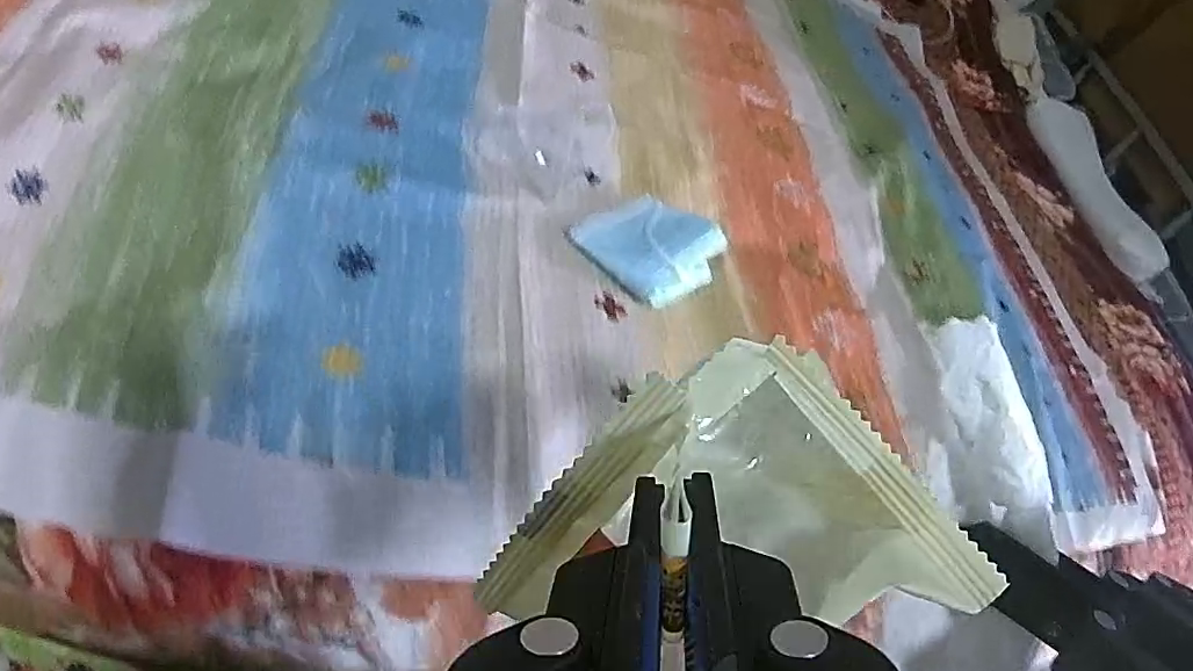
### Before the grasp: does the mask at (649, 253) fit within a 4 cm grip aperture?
no

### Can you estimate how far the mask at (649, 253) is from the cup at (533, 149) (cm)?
11.1 cm

